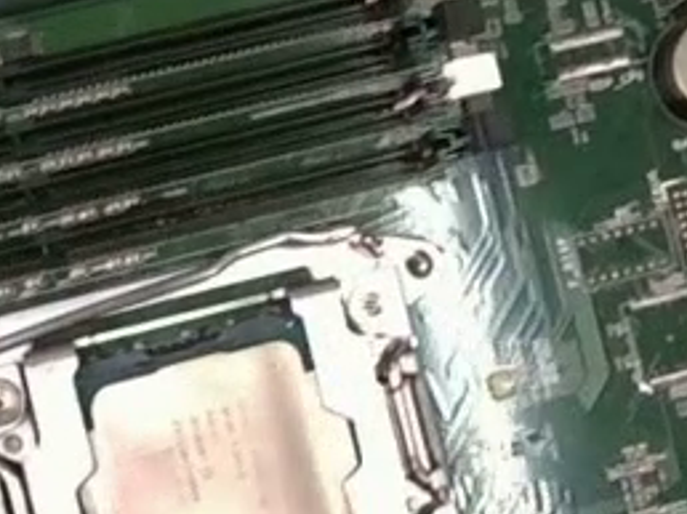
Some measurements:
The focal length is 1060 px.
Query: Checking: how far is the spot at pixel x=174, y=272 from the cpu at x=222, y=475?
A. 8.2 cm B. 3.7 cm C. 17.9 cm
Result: B.
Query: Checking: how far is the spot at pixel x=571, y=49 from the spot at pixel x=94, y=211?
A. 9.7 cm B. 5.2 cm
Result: A.
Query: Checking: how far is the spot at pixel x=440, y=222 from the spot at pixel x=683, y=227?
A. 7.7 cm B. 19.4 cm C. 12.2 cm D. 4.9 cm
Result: D.
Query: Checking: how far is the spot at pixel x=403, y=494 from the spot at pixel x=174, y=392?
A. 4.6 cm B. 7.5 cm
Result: A.
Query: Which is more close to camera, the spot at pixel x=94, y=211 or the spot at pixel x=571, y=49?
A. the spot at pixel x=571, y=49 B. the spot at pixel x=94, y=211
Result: B.
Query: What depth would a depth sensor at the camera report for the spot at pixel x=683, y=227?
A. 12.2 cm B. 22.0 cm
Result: B.
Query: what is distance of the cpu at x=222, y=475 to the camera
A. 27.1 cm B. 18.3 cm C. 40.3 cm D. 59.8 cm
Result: B.
